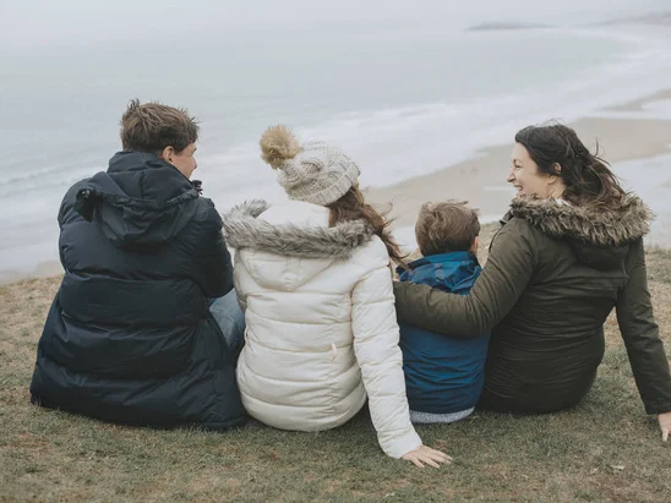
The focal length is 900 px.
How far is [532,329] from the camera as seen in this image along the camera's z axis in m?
3.86

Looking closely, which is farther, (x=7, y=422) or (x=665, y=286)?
(x=665, y=286)

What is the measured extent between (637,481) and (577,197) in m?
1.17

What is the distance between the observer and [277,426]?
386cm

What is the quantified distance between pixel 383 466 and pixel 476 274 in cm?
91

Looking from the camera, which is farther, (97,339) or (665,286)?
(665,286)

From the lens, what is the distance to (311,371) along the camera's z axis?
144 inches

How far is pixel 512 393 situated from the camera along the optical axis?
13.1ft

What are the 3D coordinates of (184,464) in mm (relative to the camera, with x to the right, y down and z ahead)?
(-595, 839, 3529)

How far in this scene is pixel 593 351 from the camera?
3.94 metres

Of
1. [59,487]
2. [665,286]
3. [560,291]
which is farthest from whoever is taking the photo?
[665,286]

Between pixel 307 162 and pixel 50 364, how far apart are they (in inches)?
55.9

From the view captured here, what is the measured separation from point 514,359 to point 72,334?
1.89 meters

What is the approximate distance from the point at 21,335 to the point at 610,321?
12.7 feet

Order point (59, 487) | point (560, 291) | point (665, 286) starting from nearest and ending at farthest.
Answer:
point (59, 487) → point (560, 291) → point (665, 286)

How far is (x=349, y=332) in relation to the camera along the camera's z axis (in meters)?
3.64

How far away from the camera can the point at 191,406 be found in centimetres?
380

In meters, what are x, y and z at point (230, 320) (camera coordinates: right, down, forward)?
(-0.48, 0.31, 4.07)

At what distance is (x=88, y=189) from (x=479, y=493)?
1900 mm

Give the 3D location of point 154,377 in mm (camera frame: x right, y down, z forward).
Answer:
(-760, 531, 3774)

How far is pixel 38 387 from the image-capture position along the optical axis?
3.96 m

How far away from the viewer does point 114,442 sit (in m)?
3.69
